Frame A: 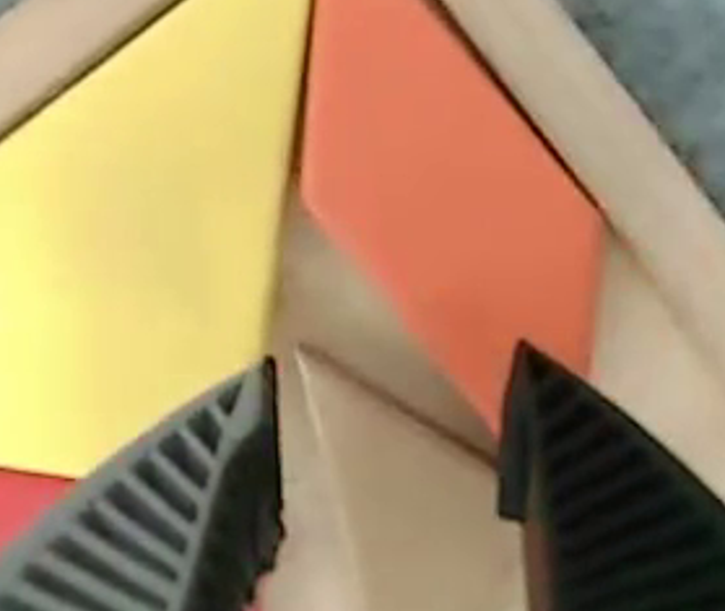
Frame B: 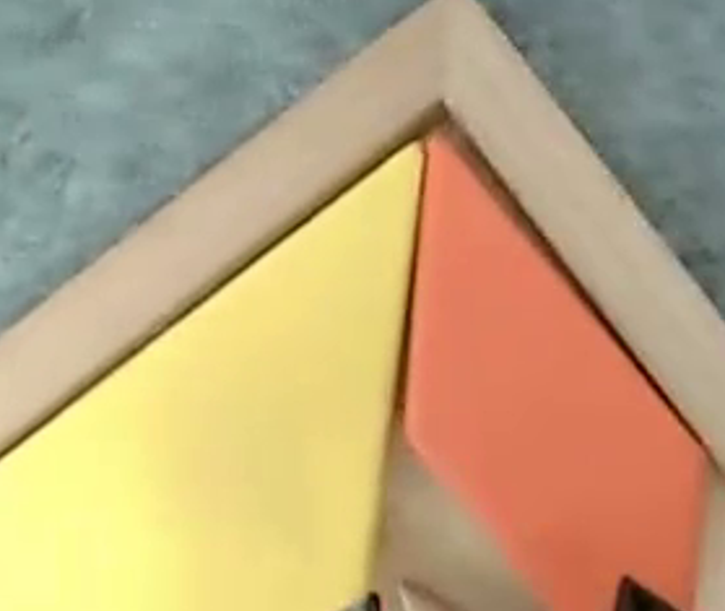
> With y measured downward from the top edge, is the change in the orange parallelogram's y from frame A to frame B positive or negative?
Positive
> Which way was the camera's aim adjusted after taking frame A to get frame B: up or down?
Up
